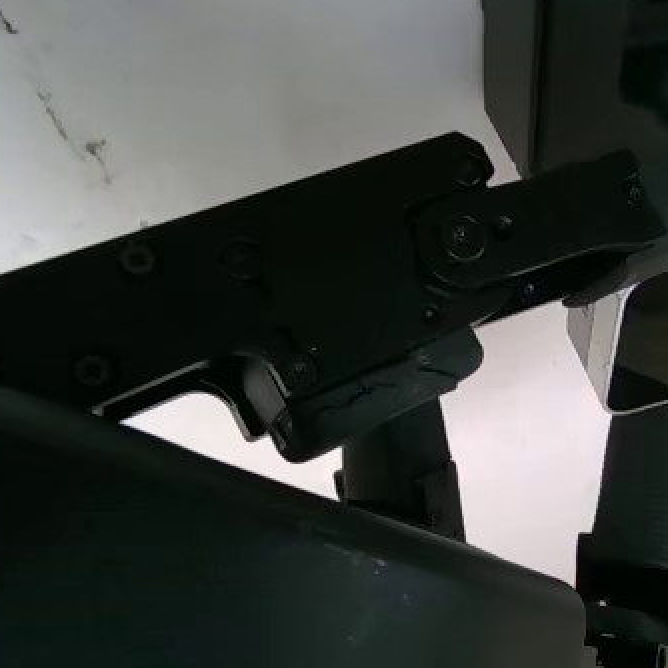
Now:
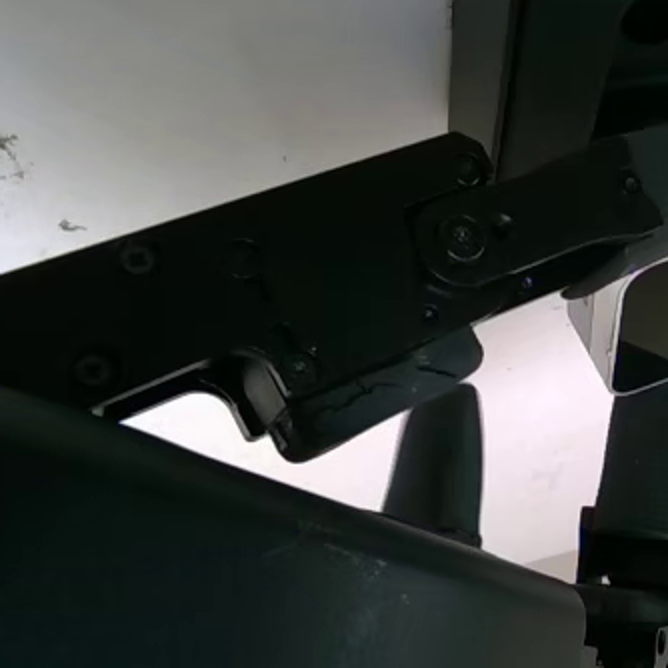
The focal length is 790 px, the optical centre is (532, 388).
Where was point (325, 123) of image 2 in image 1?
[373, 111]
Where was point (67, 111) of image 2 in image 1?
[148, 112]
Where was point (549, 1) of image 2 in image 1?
out of view
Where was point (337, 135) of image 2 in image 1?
[384, 123]
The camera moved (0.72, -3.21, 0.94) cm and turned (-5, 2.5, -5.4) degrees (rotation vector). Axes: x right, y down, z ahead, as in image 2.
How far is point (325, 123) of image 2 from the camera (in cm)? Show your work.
In image 1: (373, 111)
Lens distortion: small
Without the rotation = (373, 111) rotated by (5, -2.5, 5.4) degrees = (362, 12)
Parallax in y = 12 - 123 = -111 px
Pixels from centre = 12 - 388 = -376 px
Depth = (focal length * move down - pixels from centre * move ahead) / parallax = (790 * (-3.21) - (-376) * 0.94) / (-111) = (-2535.9 - (-353.44)) / (-111) = -2182.46 / (-111) = 19.7 cm
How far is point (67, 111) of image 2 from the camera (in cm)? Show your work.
In image 1: (148, 112)
Lens distortion: too large to triangulate
Depth by eye ~ 17.0 cm
